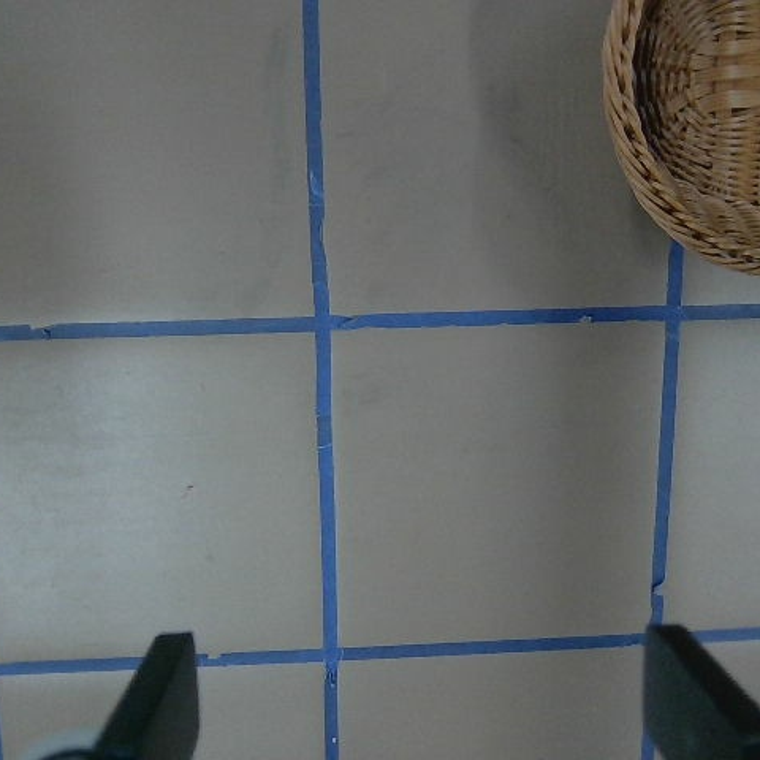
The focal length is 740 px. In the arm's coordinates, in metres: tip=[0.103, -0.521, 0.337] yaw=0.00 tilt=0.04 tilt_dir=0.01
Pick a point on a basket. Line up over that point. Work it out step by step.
Basket: at (735, 95)
Spot straight below the gripper: (359, 410)
Error right in the image ≈ 0.238 m
Error up in the image ≈ 0.195 m
Image right, in the arm's axes = (cos(yaw), sin(yaw)) = (cos(0.00), sin(0.00)) = (1.000, 0.000)
Image up, in the arm's axes = (-sin(yaw), cos(yaw)) = (0.000, 1.000)
Move = error right × image right + error up × image up = 0.238 × (1.000, 0.000) + 0.195 × (0.000, 1.000) = (0.238, 0.195) m
Target = tip + move = (0.103, -0.521) + (0.238, 0.195) = (0.341, -0.326) m
Length of the move = √(0.238² + 0.195²) = 0.308 m
Lined up to begin with (within 0.02 m)? 0.308 ≥ 0.02, so no
